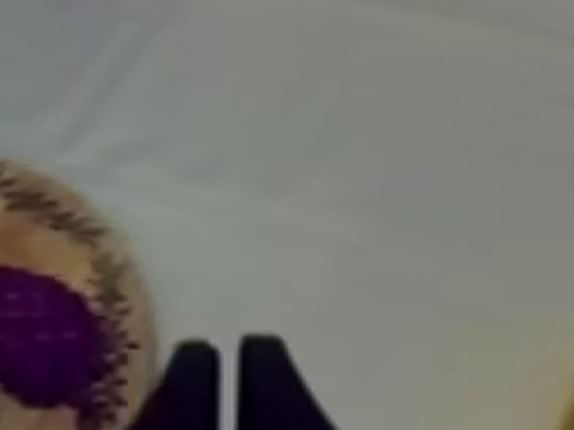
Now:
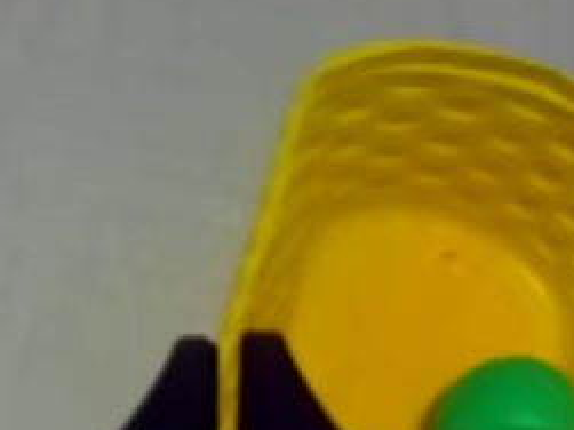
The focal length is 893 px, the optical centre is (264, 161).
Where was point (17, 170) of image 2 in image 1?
[421, 294]
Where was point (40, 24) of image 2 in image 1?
[438, 186]
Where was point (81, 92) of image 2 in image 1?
[470, 242]
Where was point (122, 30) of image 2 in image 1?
[500, 199]
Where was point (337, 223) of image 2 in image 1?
out of view
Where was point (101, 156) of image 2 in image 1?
[484, 292]
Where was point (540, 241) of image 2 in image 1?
out of view
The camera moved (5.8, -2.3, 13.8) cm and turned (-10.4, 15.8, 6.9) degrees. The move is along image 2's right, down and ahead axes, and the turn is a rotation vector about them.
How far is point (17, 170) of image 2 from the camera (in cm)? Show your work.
Match in image 1: (421, 294)
Lens distortion: too large to triangulate
Estimated depth ≈ 37.2 cm
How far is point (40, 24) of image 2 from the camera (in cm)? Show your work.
Match in image 1: (438, 186)
Lens distortion: too large to triangulate
Estimated depth ≈ 41.4 cm
